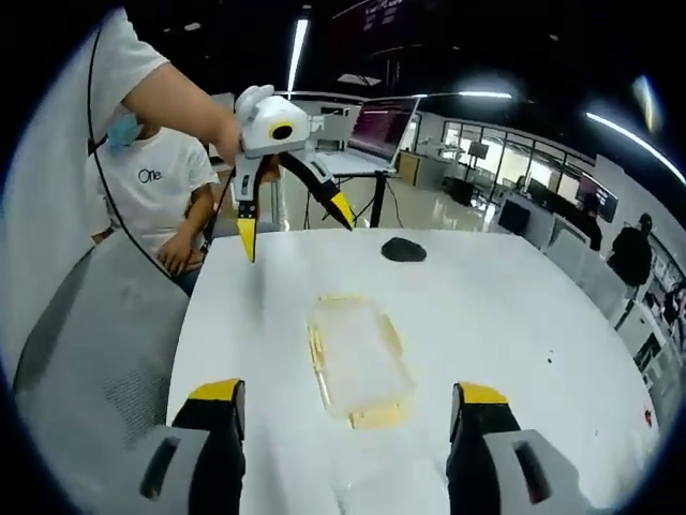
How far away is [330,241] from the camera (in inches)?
20.13

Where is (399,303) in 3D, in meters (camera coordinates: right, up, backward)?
(0.091, -0.050, -0.366)

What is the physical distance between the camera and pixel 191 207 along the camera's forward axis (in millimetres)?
569

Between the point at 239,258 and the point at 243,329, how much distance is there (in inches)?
7.47

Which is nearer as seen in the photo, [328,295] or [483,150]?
[328,295]

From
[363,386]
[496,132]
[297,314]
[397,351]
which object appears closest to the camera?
[363,386]

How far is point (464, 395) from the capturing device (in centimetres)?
8.2

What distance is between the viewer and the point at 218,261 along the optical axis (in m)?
0.405

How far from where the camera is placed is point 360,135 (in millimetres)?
709

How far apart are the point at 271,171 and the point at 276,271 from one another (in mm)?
188

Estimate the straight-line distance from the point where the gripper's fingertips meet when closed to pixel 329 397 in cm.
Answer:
13.0

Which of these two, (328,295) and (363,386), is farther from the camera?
(328,295)

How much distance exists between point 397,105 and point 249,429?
0.810 meters

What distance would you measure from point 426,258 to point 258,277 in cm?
36.5

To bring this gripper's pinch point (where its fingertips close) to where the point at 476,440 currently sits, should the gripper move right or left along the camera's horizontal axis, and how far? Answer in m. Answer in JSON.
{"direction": "right", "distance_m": 0.035}

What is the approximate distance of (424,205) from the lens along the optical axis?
348.3cm

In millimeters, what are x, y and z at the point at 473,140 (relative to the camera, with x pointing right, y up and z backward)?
(2940, 3044, -3887)

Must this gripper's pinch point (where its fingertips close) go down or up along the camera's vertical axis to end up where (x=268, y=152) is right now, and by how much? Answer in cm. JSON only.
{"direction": "up", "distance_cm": 20.1}

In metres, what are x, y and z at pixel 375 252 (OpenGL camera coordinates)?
(0.068, 0.045, -0.494)

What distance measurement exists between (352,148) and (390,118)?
220 millimetres

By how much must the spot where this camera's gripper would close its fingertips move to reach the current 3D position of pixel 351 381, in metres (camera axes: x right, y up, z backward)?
(-0.004, -0.072, -0.117)

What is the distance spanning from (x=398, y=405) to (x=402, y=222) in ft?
8.753

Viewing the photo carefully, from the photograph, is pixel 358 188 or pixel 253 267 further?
pixel 358 188

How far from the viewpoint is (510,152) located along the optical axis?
10.697ft

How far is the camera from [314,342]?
280mm

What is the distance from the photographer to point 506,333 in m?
0.323

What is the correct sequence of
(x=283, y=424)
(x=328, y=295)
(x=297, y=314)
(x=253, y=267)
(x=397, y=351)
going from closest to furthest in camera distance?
(x=283, y=424)
(x=397, y=351)
(x=297, y=314)
(x=328, y=295)
(x=253, y=267)
